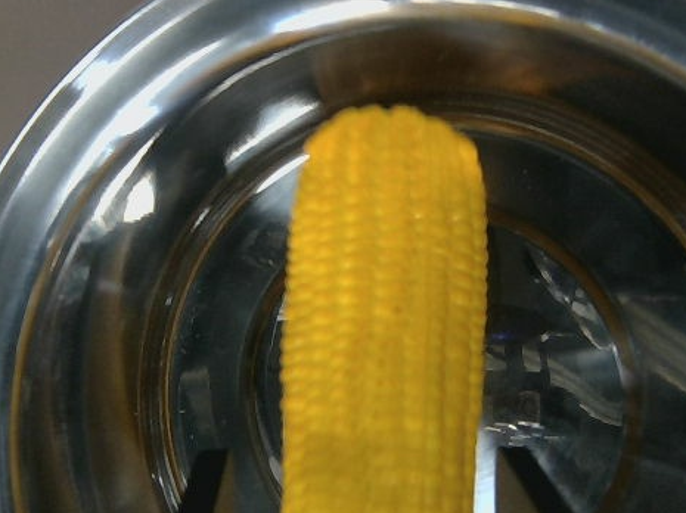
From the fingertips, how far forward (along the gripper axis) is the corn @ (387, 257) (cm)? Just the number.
2.9

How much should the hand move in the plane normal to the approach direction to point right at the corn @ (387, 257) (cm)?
0.9 to the right; 5.0 up

